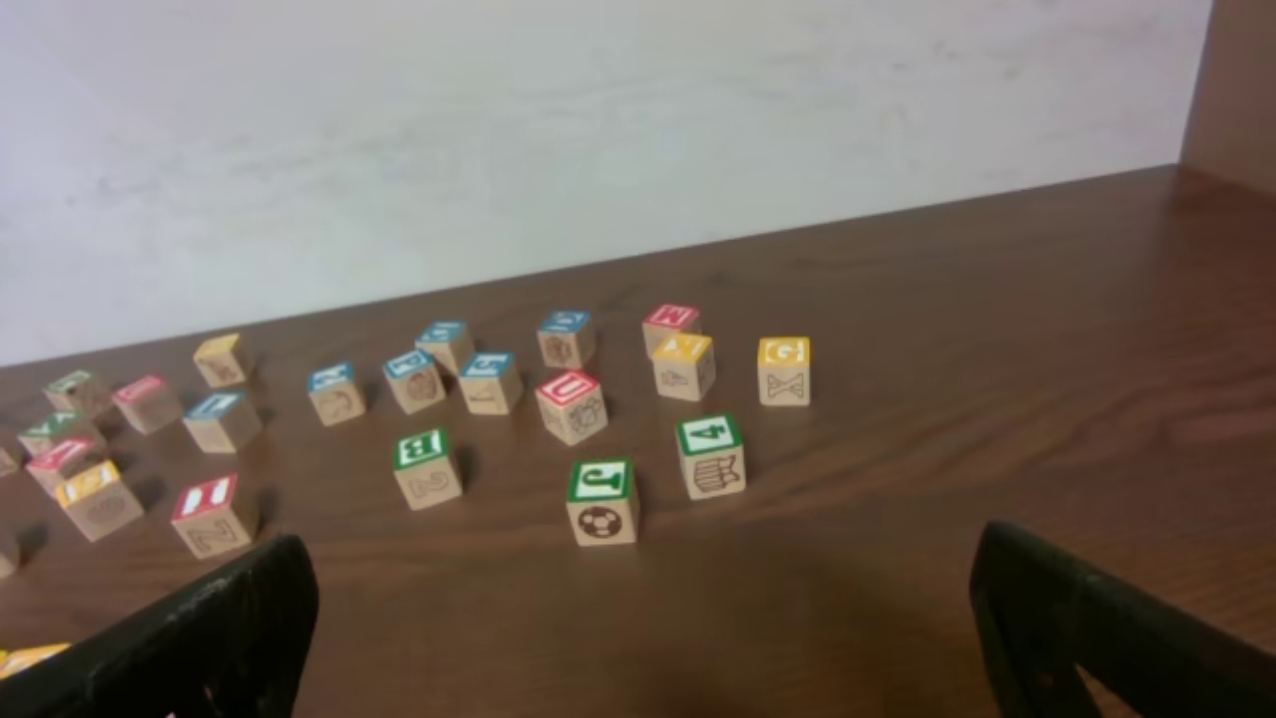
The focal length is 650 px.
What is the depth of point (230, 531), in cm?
35.0
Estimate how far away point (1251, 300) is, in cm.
40.3
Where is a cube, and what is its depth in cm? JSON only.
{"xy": [710, 445], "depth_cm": 32.3}
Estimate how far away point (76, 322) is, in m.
0.62
